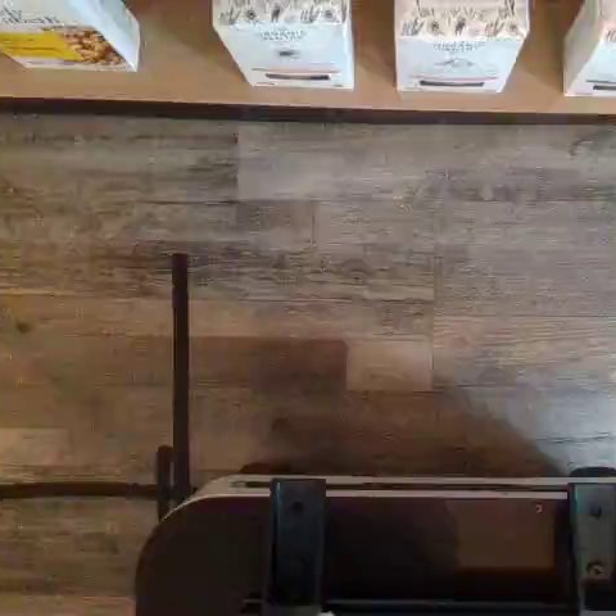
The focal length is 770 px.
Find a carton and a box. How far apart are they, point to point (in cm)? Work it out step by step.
Carton: at (458, 45), depth ~ 72.8 cm
Box: at (288, 44), depth ~ 76.0 cm
Gap across the image ~ 16.4 cm
Depth gap = 76.0 - 72.8 = 3.2 cm
Total distance = sqrt(gap across the image**2 + depth gap**2) = sqrt(16.4**2 + 3.2**2) = 16.7 cm
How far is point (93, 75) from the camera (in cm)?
90.4
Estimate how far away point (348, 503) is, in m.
0.620
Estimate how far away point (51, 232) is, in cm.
97.6
